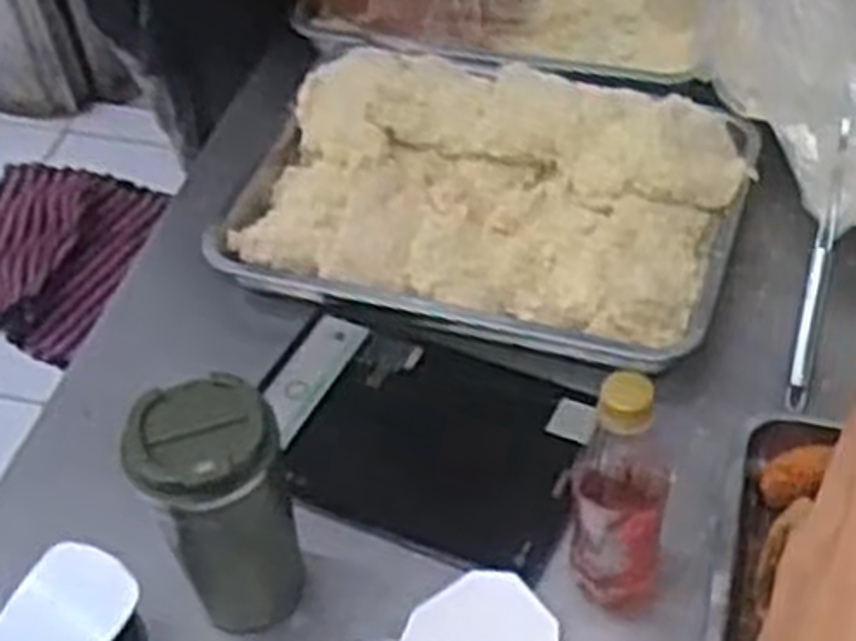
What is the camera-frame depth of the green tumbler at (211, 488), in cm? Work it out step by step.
Edges: (182, 381), (247, 632)
Physical size across the view ~ 15.7 cm
Size in the image = sqrt((247 - 182)**2 + (632 - 381)**2) = 259 px
Focal length ~ 1300 px
Distance from the camera = focal length * physical size / size in the image = 1300 * 15.7 / 259 = 78.8 cm
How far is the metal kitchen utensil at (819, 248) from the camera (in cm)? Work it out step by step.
Edges: (848, 118), (794, 411)
Physical size across the view ~ 22.4 cm
Size in the image = sqrt((848 - 794)**2 + (411 - 118)**2) = 298 px
Distance from the camera = focal length * physical size / size in the image = 1300 * 22.4 / 298 = 97.7 cm
